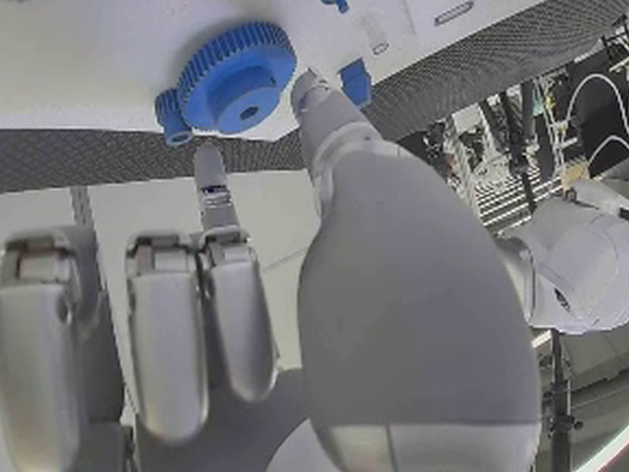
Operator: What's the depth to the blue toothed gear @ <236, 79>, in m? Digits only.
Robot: 0.133
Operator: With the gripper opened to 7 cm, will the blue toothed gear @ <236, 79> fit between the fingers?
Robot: Yes
